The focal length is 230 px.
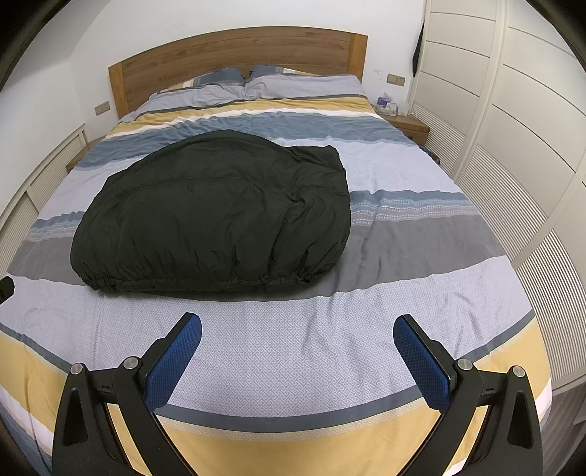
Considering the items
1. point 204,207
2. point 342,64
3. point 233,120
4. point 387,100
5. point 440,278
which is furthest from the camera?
point 387,100

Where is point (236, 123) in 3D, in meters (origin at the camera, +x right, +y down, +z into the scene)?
(-0.222, -0.451, 0.784)

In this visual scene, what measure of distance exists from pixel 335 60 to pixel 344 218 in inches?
55.56

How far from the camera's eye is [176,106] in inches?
37.97

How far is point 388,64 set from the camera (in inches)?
45.81

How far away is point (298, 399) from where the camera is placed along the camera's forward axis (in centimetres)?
22.1

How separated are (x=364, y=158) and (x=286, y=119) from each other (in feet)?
1.317

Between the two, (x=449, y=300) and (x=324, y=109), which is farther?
(x=324, y=109)

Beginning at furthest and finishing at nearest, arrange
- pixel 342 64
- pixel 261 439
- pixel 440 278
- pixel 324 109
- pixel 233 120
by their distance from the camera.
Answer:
1. pixel 342 64
2. pixel 324 109
3. pixel 233 120
4. pixel 440 278
5. pixel 261 439

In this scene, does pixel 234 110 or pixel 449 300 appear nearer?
pixel 449 300

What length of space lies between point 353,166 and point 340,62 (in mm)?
1128

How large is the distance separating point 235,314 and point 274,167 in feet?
0.778

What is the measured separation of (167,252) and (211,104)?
107.1 cm

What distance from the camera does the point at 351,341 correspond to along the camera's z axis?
0.268 meters

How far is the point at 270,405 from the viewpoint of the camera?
0.704ft

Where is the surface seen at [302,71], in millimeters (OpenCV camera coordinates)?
(55, -1084, 1169)

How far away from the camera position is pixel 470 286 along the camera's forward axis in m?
0.321

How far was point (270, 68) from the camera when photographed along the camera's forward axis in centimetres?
108.5

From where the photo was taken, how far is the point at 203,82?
41.39 inches

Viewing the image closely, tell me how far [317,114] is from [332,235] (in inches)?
31.55

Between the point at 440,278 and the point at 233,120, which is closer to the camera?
the point at 440,278

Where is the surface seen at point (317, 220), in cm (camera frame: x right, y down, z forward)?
(3.2, -2.3, 29.1)

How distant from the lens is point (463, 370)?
51 mm
